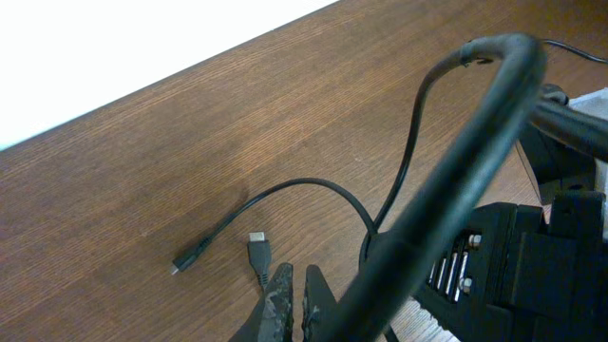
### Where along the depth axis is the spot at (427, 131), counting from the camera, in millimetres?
It's roughly 396 mm from the lens.

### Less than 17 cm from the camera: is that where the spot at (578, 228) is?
Yes.

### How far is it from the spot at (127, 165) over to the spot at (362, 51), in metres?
Approximately 0.321 m.

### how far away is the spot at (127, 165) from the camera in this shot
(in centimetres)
Around 31.8 cm.

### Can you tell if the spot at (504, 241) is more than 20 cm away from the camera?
No.

